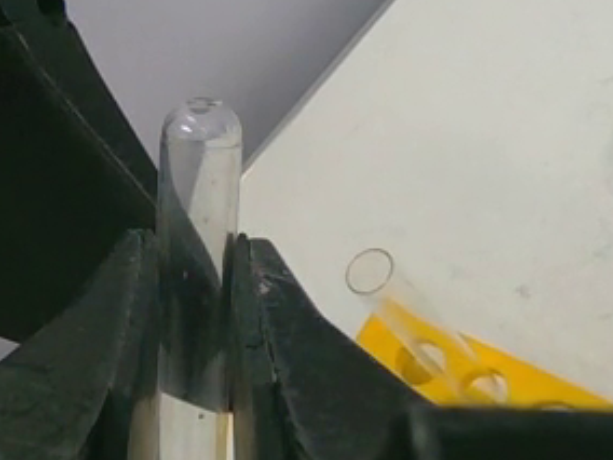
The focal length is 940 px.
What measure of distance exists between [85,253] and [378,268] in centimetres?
41.1

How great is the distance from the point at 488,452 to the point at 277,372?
0.06 m

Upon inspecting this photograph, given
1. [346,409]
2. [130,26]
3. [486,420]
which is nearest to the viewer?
[486,420]

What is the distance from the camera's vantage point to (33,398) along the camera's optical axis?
0.269 ft

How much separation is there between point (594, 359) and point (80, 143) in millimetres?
375

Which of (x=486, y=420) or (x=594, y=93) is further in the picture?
(x=594, y=93)

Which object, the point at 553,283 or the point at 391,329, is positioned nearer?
the point at 391,329

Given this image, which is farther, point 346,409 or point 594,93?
point 594,93

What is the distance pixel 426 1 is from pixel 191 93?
0.597ft

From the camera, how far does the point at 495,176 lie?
56.4 centimetres

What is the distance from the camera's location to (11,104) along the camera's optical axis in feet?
0.52

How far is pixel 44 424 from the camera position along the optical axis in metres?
0.08

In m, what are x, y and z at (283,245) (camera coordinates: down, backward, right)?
(0.009, -0.614, -0.016)

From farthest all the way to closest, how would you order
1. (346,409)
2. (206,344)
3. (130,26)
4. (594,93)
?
(130,26) > (594,93) > (206,344) > (346,409)

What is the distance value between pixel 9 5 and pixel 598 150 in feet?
1.43

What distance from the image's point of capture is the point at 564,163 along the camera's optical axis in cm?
54.5

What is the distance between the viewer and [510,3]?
62.9 centimetres

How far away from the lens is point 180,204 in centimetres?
13.6

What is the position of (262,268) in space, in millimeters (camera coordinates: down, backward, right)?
(5, -125, -6)

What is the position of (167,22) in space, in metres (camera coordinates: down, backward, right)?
(-0.145, -0.639, -0.098)

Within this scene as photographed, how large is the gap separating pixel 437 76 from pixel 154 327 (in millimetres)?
533

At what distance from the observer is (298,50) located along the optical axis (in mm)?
725

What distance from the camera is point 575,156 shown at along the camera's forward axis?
543 mm
